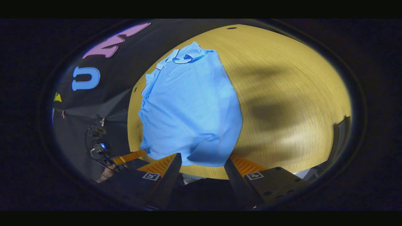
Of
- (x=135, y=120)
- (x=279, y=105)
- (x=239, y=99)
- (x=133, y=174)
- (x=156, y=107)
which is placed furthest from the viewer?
(x=135, y=120)

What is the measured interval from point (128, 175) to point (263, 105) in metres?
0.215

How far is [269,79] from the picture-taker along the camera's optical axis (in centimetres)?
14.0

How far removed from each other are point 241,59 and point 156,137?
0.351m

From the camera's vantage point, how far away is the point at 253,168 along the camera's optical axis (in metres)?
0.090

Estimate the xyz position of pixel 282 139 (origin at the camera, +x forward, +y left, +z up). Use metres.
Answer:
(0.113, -0.124, -0.042)

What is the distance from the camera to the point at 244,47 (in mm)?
179

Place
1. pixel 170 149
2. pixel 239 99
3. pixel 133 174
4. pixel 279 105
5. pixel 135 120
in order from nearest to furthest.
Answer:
pixel 133 174, pixel 279 105, pixel 239 99, pixel 170 149, pixel 135 120

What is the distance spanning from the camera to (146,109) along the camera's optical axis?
392 millimetres

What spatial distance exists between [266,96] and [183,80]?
225 millimetres

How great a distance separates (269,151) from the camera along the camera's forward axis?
12.2 cm

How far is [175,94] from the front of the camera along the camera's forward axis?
0.278 meters

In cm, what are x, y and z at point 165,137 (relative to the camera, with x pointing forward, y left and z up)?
(26.6, 10.2, -7.1)

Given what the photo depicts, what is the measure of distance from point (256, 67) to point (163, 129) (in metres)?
0.301

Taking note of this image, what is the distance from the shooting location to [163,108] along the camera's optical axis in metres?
0.300

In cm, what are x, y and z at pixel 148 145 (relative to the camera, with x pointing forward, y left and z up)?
(32.4, 20.0, -13.1)

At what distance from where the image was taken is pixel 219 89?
0.638ft

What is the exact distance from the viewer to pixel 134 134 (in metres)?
0.490

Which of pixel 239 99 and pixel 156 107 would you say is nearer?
pixel 239 99

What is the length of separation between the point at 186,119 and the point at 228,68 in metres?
0.166

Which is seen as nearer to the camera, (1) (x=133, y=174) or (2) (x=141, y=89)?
(1) (x=133, y=174)

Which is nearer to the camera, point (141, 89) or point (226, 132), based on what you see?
point (226, 132)

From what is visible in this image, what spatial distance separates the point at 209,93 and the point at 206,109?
4.0 cm
